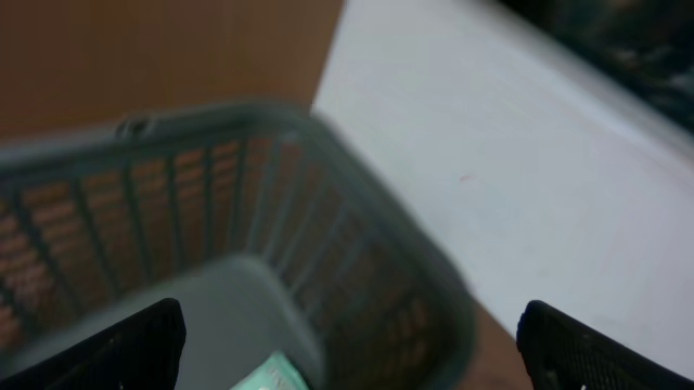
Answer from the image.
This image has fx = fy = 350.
how far to strafe and how far to raise or lower to aim at the mint-green packet at x=275, y=375 -> left 9 centimetres and down 29 centimetres
How far does the TCP still need to travel forward to reach the level of the mint-green packet at x=275, y=375? -> around 20 centimetres
